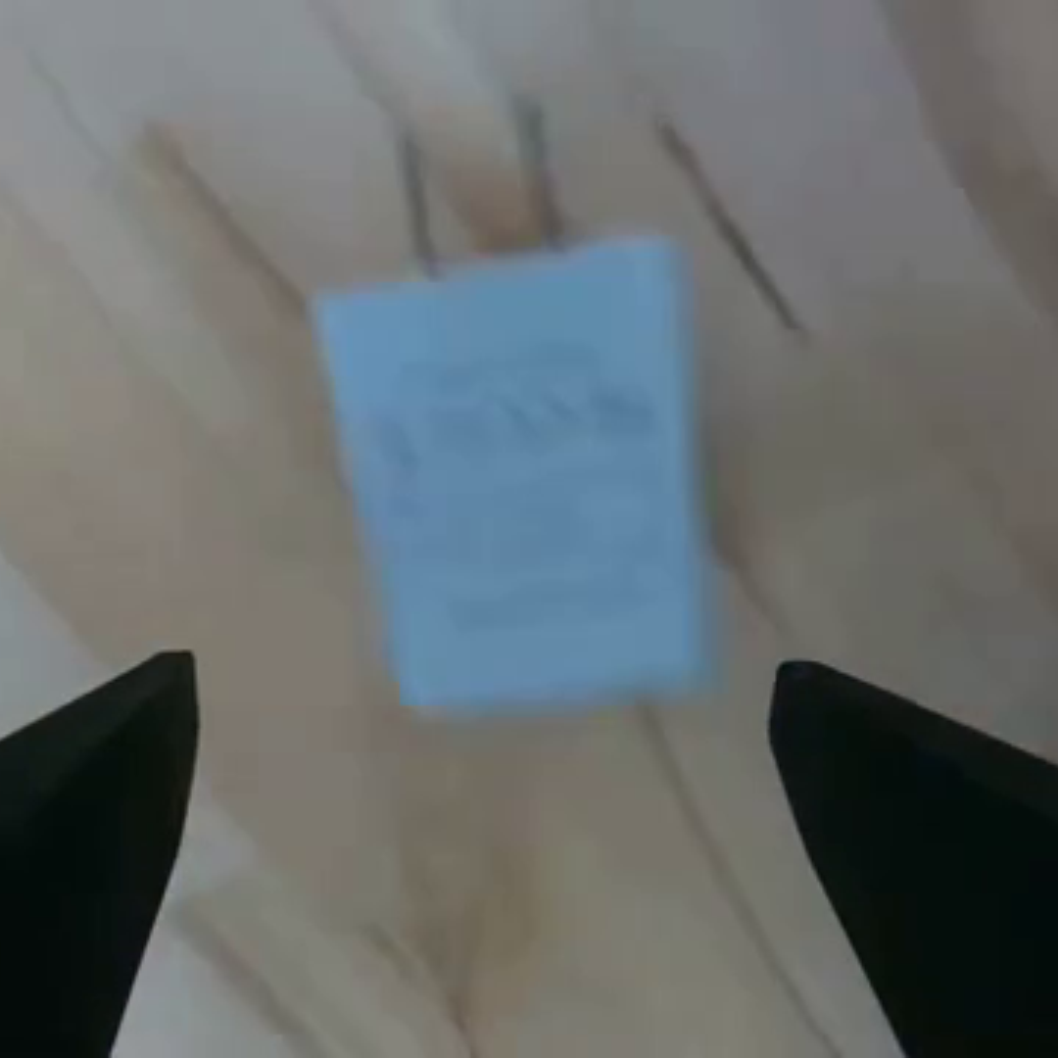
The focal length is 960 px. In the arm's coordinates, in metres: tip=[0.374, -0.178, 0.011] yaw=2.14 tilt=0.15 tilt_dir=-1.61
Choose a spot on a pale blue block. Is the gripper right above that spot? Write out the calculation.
Pale blue block: pixel (533, 468)
Where the gripper would land: (493, 697)
Offset right in the picture ≈ 0.003 m
Offset up in the picture ≈ 0.028 m
Picture right, in the arm's axes = (cos(yaw), sin(yaw)) = (cos(2.14), sin(2.14)) = (-0.539, 0.842)
Picture up, in the arm's axes = (-sin(yaw), cos(yaw)) = (-0.842, -0.539)
Move = offset right · picture right + offset up · picture up = 0.003 · (-0.539, 0.842) + 0.028 · (-0.842, -0.539) = (-0.025, -0.013) m
Target = tip + move = (0.374, -0.178) + (-0.025, -0.013) = (0.349, -0.191) m
Length of the move = √((-0.025)² + (-0.013)²) = 0.028 m
Lined up (within 0.02 m)? 0.028 ≥ 0.02, so no
